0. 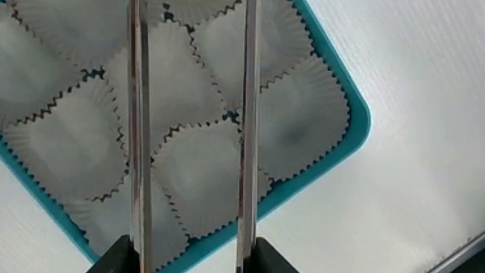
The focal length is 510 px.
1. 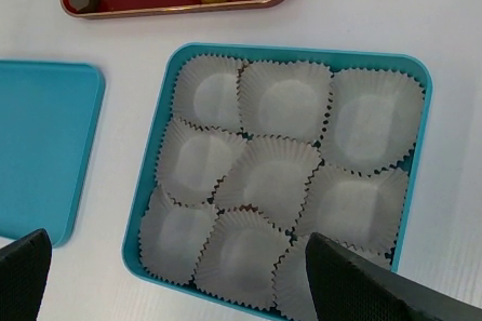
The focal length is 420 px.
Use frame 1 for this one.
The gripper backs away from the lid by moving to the right.
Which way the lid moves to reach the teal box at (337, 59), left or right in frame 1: right.
